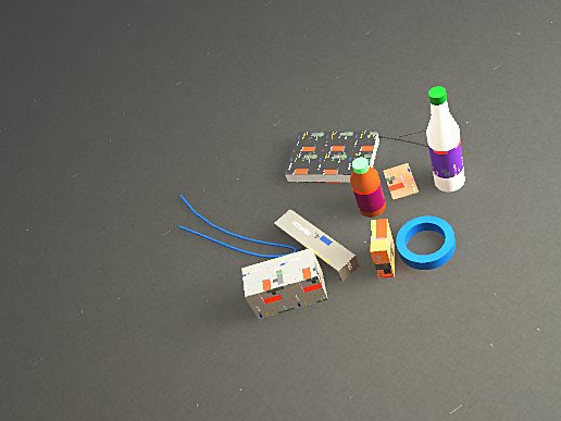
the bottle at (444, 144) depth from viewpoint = 120 cm.
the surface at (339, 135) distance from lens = 145 cm.
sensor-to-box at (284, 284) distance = 117 cm.
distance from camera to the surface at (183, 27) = 197 cm.
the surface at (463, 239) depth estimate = 121 cm.
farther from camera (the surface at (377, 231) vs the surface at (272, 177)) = The surface at (272, 177).
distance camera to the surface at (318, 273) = 118 cm.
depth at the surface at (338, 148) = 143 cm.
